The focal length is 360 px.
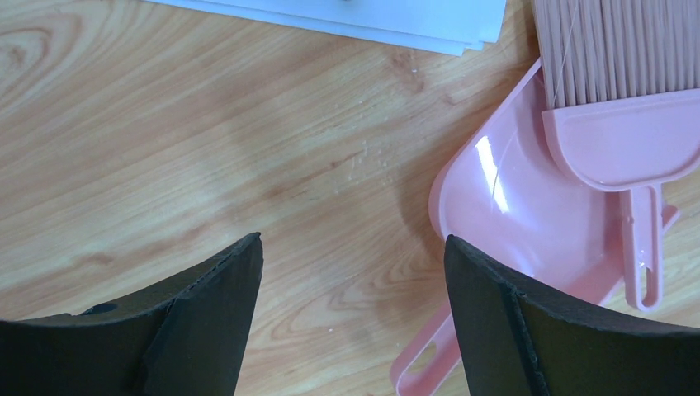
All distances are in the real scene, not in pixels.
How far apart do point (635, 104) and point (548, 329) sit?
0.194m

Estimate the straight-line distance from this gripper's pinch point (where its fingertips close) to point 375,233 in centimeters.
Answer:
7.4

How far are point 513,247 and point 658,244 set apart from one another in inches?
3.27

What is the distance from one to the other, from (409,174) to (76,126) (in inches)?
7.33

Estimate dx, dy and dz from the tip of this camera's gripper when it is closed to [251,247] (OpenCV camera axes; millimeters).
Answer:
(-37, -1, -18)

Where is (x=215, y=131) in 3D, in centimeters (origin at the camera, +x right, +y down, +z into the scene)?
(-7.8, -3.9, 19.8)

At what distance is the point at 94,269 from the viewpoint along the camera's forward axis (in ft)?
0.687

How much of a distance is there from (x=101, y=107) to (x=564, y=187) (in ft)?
0.903

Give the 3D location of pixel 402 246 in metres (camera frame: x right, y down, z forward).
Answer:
(0.029, 0.028, 0.226)

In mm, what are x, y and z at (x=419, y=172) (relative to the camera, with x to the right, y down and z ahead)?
(38, -17, 216)

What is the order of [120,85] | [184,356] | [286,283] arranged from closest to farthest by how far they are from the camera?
1. [184,356]
2. [120,85]
3. [286,283]

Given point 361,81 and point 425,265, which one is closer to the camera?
point 361,81

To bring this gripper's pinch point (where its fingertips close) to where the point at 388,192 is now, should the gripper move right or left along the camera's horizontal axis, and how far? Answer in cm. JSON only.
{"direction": "right", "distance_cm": 2.1}

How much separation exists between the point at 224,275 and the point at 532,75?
0.198 meters

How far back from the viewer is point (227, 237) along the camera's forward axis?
0.213 metres

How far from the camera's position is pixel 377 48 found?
196 millimetres

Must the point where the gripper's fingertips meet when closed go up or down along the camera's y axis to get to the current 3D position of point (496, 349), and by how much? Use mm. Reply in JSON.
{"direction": "down", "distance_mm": 22}

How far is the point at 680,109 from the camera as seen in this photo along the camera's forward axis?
0.681 feet

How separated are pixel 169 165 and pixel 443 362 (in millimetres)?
192

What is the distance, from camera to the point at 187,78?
19.0 centimetres

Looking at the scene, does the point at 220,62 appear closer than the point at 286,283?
Yes

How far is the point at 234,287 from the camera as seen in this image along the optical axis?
11.3 centimetres

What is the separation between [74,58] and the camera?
0.182 m

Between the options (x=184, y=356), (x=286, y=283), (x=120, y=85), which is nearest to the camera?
(x=184, y=356)

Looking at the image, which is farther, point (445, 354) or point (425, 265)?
point (425, 265)

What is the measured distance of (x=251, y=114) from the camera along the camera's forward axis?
7.78 inches

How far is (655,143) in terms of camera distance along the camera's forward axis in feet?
0.682
